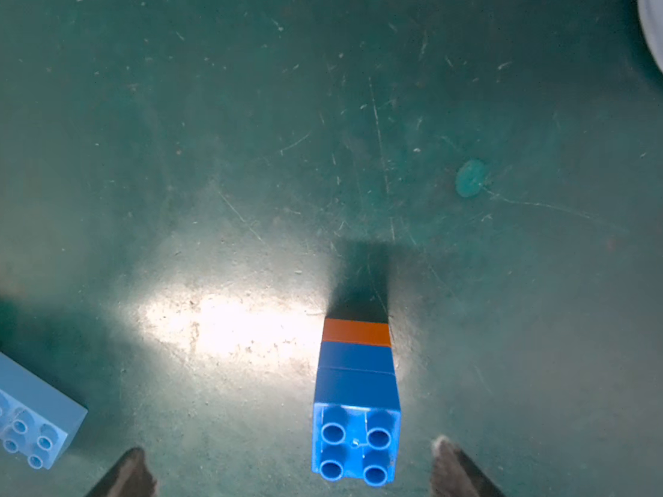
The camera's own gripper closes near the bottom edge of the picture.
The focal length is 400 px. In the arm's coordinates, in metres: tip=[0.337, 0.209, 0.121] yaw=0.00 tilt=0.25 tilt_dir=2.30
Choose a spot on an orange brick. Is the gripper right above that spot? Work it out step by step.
Orange brick: at (342, 331)
Where the gripper would land: (315, 290)
Error right in the picture ≈ 0.014 m
Error up in the picture ≈ -0.014 m
Picture right, in the arm's axes = (cos(yaw), sin(yaw)) = (cos(0.00), sin(0.00)) = (1.000, 0.000)
Picture up, in the arm's axes = (-sin(yaw), cos(yaw)) = (0.000, 1.000)
Move = error right * picture right + error up * picture up = 0.014 * (1.000, 0.000) + (-0.014) * (0.000, 1.000) = (0.014, -0.014) m
Target = tip + move = (0.337, 0.209) + (0.014, -0.014) = (0.351, 0.195) m
Distance to move = sqrt(0.014^2 + (-0.014)^2) = 0.01980 m
Lined up (within 0.02 m)? 0.01980 < 0.02, so yes
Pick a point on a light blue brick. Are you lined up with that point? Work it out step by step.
Light blue brick: at (18, 410)
Where the gripper would land: (315, 290)
Error right in the picture ≈ -0.165 m
Error up in the picture ≈ -0.073 m
Picture right, in the arm's axes = (cos(yaw), sin(yaw)) = (cos(0.00), sin(0.00)) = (1.000, 0.000)
Picture up, in the arm's axes = (-sin(yaw), cos(yaw)) = (0.000, 1.000)
Move = error right * picture right + error up * picture up = -0.165 * (1.000, 0.000) + (-0.073) * (0.000, 1.000) = (-0.165, -0.073) m
Target = tip + move = (0.337, 0.209) + (-0.165, -0.073) = (0.172, 0.136) m
Distance to move = sqrt((-0.165)^2 + (-0.073)^2) = 0.180 m
Lined up (within 0.02 m)? 0.180 >= 0.02, so no
